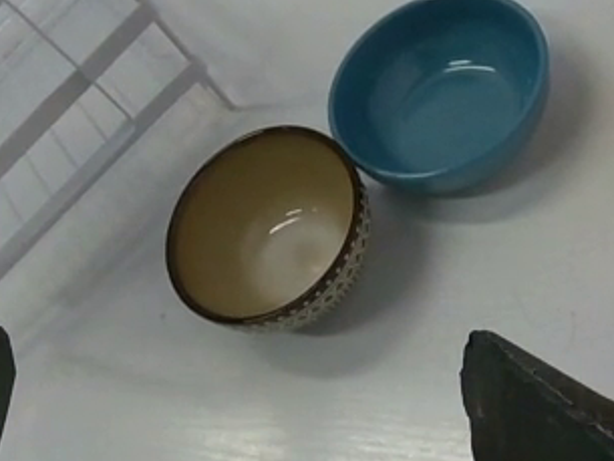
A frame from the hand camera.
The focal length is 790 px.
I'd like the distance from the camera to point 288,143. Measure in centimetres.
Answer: 42.7
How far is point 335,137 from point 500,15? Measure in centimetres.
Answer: 10.8
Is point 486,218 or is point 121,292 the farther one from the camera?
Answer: point 121,292
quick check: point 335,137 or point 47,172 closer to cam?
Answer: point 335,137
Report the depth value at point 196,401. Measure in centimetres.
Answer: 44.3
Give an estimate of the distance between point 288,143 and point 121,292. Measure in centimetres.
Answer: 16.0
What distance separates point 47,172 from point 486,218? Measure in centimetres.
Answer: 34.3
